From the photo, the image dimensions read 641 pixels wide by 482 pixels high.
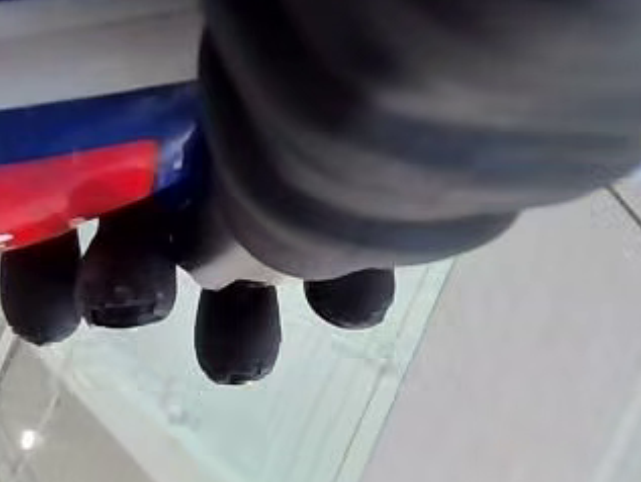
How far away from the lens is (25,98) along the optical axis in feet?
0.253

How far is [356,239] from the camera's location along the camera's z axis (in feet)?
0.252

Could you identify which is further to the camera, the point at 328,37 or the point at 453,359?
the point at 453,359

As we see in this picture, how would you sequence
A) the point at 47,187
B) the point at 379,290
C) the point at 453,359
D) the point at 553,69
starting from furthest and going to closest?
the point at 453,359, the point at 379,290, the point at 47,187, the point at 553,69

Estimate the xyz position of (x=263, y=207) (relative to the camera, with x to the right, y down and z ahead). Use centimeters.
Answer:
(-0.7, -0.4, 7.6)

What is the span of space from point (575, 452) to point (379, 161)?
1.120 m

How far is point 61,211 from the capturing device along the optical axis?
8.7 centimetres

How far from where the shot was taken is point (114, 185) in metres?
0.085

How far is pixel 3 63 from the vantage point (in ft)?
0.243

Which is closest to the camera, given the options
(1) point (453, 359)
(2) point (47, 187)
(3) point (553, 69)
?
(3) point (553, 69)

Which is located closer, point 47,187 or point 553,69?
point 553,69

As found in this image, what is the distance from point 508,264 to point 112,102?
2.683ft

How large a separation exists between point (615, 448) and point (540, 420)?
266mm

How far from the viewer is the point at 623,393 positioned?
1.122 meters

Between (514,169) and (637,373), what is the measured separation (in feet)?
3.962

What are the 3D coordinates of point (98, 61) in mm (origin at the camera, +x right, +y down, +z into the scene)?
(-29, -24, 77)

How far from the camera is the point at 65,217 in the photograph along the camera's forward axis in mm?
88

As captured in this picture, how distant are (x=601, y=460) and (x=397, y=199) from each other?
120.6 cm

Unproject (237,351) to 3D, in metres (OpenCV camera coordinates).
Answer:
(-0.016, 0.021, 0.114)

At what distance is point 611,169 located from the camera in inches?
2.87

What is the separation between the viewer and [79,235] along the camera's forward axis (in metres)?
0.112

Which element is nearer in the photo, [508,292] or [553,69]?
[553,69]

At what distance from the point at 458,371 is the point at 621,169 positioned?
78.7 centimetres
